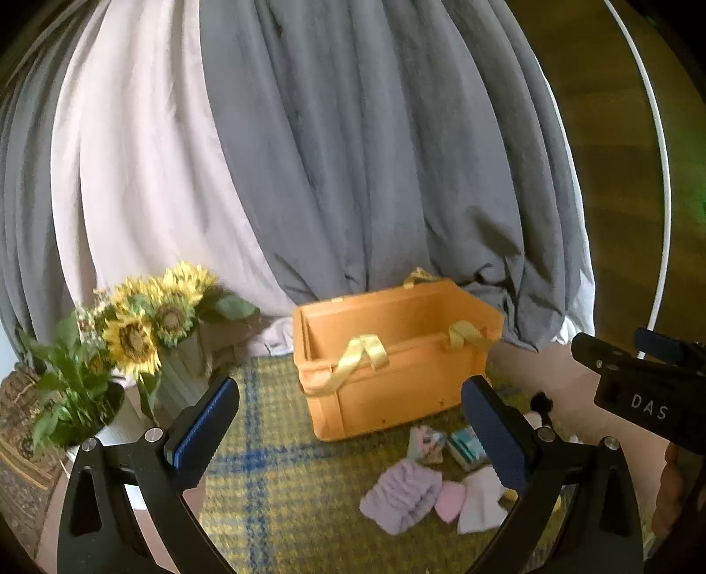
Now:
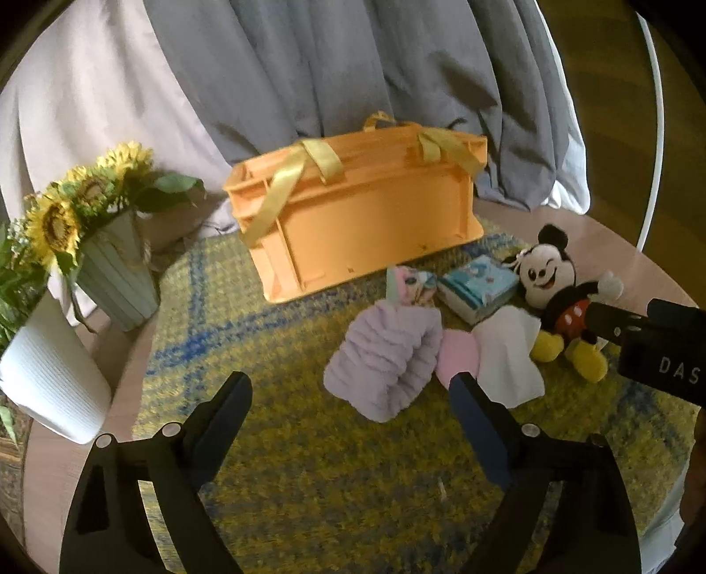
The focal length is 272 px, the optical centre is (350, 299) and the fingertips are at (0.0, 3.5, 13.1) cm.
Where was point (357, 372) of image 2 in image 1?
[383, 506]
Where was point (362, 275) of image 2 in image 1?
[391, 426]
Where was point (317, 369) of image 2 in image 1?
[353, 495]
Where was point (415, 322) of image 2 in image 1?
[424, 479]
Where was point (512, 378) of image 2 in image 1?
[484, 516]
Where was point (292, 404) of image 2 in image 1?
[334, 517]
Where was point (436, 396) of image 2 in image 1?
[432, 519]
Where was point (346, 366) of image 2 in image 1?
[376, 501]
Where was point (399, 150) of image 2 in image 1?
[432, 342]
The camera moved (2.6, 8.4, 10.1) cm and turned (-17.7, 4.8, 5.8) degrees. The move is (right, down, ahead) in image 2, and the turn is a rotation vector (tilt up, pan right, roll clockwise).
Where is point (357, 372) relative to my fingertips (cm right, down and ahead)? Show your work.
Same point in image 1: (383, 506)
Lens distortion: too large to triangulate
Depth ~ 17.4 cm
Right of the camera = (x - centre x) * depth / focal length = (357 - 350) * 17.4 / 272 = 0.4 cm
Down from the camera = (y - centre y) * depth / focal length = (372 - 299) * 17.4 / 272 = 4.7 cm
Offset = (right, down, depth) - fingertips = (0.4, 4.7, 17.4) - (0.0, 3.5, 13.1) = (0.4, 1.2, 4.3) cm
Between the fingers? no
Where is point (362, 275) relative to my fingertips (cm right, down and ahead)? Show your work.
Same point in image 1: (391, 426)
Lens distortion: too large to triangulate
Depth ~ 29.9 cm
Right of the camera = (x - centre x) * depth / focal length = (362 - 350) * 29.9 / 272 = 1.3 cm
Down from the camera = (y - centre y) * depth / focal length = (275 - 299) * 29.9 / 272 = -2.6 cm
Offset = (right, down, depth) - fingertips = (1.3, -2.6, 29.9) - (0.0, 3.5, 13.1) = (1.3, -6.1, 16.8) cm
Between the fingers? no
